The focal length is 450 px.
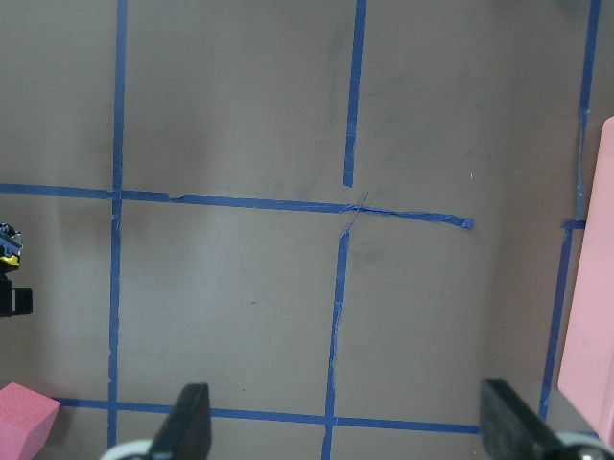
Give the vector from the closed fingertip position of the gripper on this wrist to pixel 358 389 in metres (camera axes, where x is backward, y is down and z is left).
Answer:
(-0.334, 0.118, -0.043)

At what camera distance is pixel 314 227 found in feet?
1.552

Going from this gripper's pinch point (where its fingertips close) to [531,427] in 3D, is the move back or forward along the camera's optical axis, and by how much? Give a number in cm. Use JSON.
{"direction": "back", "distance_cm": 4.7}

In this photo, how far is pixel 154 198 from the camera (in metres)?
0.471

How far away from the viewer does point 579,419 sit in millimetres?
496

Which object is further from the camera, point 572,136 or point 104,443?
point 104,443

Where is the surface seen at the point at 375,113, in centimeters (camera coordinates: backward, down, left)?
(-45.8, -12.1, -6.9)

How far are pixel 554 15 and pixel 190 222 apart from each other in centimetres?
42.7

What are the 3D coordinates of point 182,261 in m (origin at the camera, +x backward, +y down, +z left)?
(-0.479, 0.032, 0.135)

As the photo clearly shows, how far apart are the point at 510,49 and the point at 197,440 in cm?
46.7

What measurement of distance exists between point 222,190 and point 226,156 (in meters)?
0.035

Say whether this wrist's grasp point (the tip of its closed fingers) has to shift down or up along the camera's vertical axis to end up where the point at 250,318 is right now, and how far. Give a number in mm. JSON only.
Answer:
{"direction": "down", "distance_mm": 37}

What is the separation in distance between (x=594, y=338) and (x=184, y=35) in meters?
0.504

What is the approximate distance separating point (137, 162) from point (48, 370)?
25.5cm

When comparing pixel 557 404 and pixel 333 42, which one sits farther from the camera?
pixel 557 404

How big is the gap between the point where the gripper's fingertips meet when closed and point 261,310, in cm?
33.2

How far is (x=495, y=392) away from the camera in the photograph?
0.440 feet

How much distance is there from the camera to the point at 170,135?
0.463 m

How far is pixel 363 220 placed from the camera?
472mm

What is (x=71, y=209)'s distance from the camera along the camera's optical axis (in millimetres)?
473

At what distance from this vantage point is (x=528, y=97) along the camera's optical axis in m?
0.454

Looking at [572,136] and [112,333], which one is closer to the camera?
[572,136]

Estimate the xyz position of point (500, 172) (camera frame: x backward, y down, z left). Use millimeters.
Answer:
(-464, -61, -200)

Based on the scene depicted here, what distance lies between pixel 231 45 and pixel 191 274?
0.794 feet

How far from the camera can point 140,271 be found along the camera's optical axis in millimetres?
481
